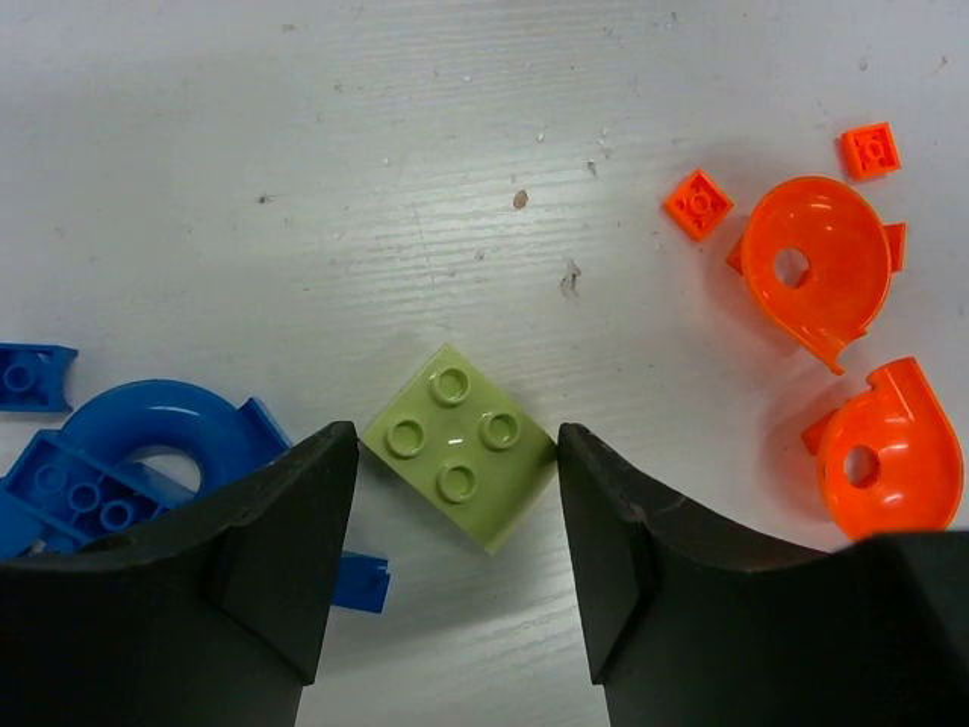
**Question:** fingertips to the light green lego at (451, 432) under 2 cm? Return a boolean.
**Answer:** True

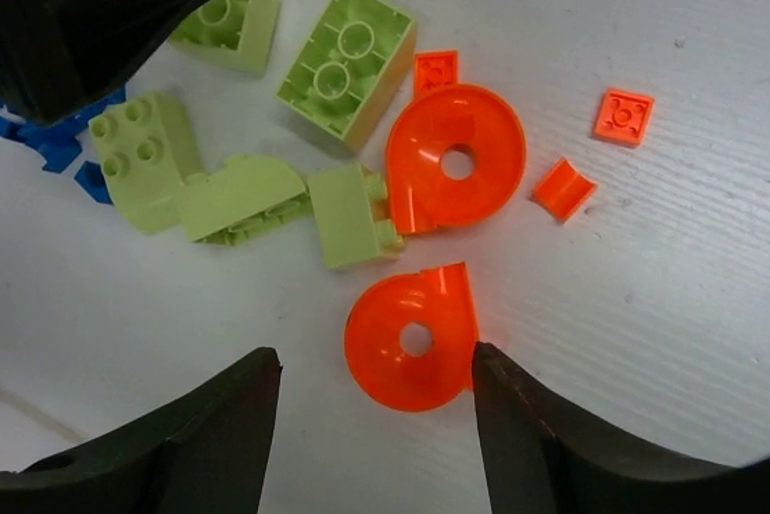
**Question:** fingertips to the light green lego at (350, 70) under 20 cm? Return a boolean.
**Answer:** True

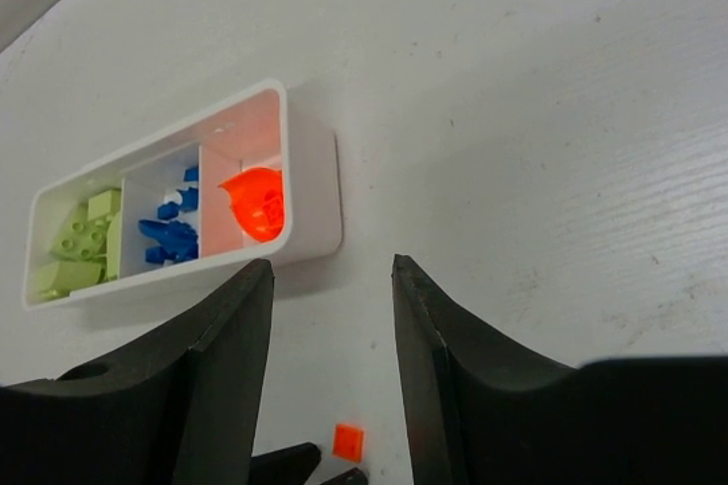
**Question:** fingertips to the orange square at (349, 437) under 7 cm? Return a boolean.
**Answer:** False

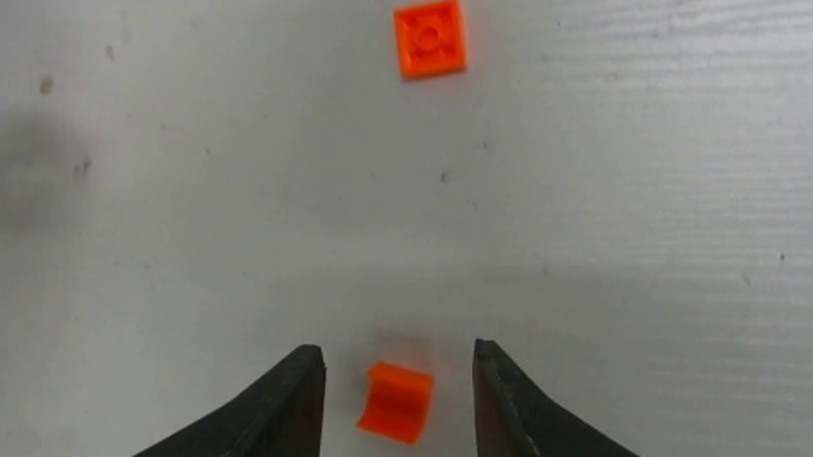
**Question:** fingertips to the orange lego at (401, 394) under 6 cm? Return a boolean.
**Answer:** True

